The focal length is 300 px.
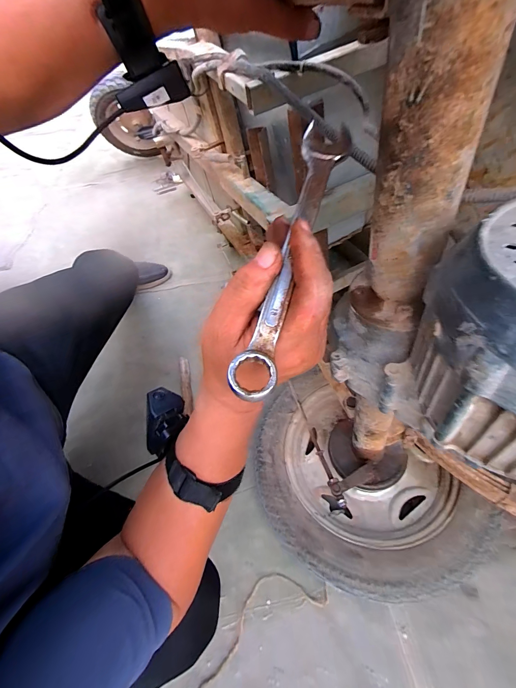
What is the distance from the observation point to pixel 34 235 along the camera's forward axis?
126.2 cm

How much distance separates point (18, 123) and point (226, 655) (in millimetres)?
738

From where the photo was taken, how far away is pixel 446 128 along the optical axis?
0.161 m

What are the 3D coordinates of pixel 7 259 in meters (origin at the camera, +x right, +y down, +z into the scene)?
(-0.995, -0.335, 1.197)

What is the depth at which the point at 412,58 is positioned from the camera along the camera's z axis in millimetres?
147

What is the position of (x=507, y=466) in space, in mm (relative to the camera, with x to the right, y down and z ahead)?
(155, 77, 187)

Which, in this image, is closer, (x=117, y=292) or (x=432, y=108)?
(x=432, y=108)

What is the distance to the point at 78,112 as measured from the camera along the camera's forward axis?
1.961 metres

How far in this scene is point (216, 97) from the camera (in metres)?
0.597

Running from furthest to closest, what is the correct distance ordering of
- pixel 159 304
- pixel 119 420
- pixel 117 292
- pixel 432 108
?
pixel 159 304, pixel 119 420, pixel 117 292, pixel 432 108

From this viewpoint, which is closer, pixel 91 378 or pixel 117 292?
pixel 117 292

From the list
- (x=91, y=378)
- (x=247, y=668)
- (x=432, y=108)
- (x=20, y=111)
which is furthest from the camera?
(x=91, y=378)

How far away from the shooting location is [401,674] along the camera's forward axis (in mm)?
451

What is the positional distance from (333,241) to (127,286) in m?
0.427

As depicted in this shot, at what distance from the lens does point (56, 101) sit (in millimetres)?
274

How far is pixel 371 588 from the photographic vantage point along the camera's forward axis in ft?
1.491

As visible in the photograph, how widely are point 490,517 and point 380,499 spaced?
166 mm

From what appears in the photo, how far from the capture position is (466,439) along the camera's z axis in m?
0.198

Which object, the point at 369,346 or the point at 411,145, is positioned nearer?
the point at 411,145

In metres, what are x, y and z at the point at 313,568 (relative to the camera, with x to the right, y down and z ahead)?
(0.090, 0.365, 0.490)

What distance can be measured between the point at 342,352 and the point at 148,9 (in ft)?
1.126

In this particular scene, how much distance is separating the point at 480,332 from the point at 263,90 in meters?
0.379

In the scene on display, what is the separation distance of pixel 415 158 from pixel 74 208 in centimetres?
155.4
